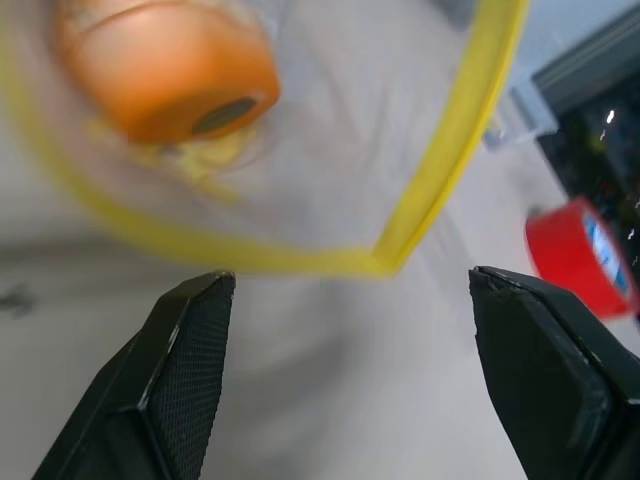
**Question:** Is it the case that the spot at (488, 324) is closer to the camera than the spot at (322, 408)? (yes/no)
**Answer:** Yes.

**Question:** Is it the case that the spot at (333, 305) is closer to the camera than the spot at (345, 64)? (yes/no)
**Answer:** Yes.

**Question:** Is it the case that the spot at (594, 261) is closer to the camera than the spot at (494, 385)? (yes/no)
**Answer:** No.

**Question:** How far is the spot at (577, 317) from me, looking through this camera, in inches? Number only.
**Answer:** 2.7

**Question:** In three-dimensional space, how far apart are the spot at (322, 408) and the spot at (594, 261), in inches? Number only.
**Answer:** 11.4

